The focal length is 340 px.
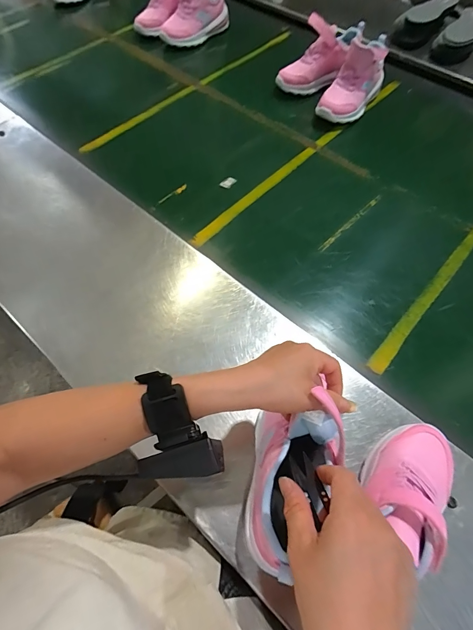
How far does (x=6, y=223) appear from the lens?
603 millimetres

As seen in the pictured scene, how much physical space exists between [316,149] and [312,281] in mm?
313

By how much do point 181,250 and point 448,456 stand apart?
439 mm

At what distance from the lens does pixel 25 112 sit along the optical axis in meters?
0.853

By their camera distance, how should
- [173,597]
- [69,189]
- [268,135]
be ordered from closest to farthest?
[173,597] → [69,189] → [268,135]

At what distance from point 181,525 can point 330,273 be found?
1.354 ft

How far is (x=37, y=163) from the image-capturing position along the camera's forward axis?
0.651m

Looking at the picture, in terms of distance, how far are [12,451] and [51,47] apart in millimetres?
1237

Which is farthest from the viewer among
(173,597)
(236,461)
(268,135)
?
(268,135)

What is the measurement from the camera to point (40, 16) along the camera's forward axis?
3.206ft

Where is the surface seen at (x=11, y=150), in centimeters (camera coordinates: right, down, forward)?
(-44.0, -32.1, 67.2)

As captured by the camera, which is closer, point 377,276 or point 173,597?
point 173,597

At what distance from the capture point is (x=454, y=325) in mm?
510

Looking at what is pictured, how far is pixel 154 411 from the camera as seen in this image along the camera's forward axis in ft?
0.922

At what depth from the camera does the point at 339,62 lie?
28.45 inches

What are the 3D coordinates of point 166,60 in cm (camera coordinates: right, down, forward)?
(-18.0, -65.2, 87.9)

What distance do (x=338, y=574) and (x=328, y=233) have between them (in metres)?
0.499

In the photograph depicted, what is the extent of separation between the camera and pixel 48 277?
1.873 feet

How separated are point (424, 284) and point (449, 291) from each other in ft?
0.125

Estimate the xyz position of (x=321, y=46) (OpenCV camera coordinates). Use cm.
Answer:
(17.6, -56.1, 71.7)

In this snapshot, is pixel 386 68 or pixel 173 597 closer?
pixel 173 597

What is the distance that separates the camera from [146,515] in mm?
417

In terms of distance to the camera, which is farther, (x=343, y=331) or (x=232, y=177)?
(x=232, y=177)
